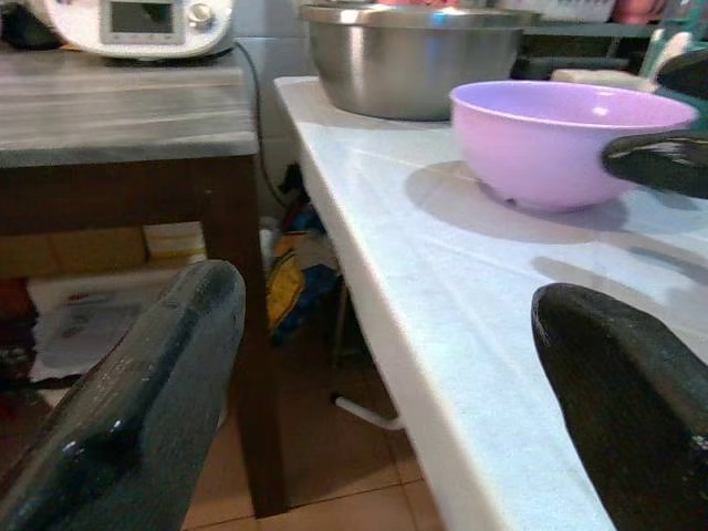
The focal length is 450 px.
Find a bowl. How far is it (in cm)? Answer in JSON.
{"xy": [389, 61], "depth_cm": 44.4}
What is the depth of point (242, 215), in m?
0.47
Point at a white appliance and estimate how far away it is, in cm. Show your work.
Pixel: (112, 28)
Edges: (54, 29), (231, 29)
Span in the image = 231 − 54 = 177 px
True span ≈ 25.9 cm
Distance = focal length × true span ÷ span in the image = 450 × 25.9 ÷ 177 = 65.8 cm
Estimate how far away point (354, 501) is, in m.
0.87
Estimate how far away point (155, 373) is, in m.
0.06
